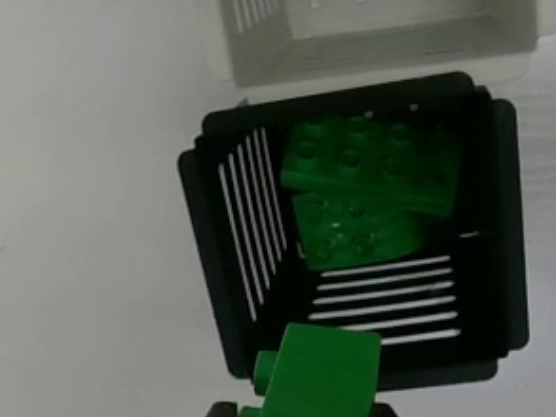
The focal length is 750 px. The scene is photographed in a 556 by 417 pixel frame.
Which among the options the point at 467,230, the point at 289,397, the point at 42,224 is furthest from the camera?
the point at 42,224

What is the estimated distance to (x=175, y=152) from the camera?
31.1 cm

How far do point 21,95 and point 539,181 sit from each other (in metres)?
0.209

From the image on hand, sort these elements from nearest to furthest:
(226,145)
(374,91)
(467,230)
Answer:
(374,91) < (226,145) < (467,230)

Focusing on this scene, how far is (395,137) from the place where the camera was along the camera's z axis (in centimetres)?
27.5

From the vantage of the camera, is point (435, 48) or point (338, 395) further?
point (435, 48)

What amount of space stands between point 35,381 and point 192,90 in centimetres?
16.2

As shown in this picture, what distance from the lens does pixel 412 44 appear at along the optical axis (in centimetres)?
24.6

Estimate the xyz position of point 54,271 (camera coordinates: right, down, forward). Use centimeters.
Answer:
(-9.9, 2.9, 33.6)

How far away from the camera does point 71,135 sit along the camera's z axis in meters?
0.316

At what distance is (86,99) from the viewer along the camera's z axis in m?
0.310

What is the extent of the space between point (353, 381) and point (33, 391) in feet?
0.867

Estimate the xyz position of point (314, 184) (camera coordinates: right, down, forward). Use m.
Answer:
(0.013, -0.008, 0.274)

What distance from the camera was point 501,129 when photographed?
182 mm

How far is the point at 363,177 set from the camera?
270 millimetres

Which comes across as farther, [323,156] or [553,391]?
[553,391]

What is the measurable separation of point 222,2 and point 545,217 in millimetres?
167

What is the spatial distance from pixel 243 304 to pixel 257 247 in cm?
2.7

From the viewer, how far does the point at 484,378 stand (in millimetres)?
202

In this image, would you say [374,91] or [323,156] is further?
[323,156]

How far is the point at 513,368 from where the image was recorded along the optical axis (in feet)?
1.033

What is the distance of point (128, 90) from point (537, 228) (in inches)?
6.77

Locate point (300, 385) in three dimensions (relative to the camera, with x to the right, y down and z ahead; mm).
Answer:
(4, 32, 134)
